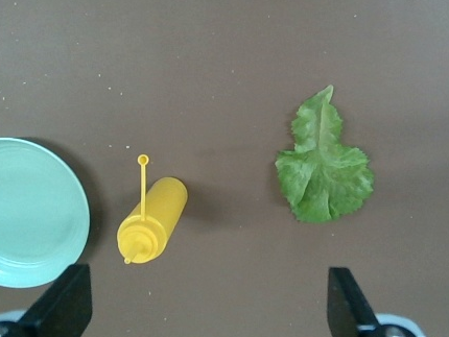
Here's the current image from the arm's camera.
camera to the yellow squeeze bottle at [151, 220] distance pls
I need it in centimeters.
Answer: About 38 cm from the camera.
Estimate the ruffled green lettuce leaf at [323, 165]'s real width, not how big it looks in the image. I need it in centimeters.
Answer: The ruffled green lettuce leaf at [323, 165]: about 9 cm.
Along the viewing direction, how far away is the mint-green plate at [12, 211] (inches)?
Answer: 21 in.
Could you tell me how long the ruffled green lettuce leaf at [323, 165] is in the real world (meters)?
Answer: Best guess, 0.14 m.
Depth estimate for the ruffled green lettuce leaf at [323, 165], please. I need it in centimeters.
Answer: Looks like 50 cm.
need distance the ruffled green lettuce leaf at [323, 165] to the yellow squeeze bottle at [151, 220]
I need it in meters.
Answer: About 0.22 m.
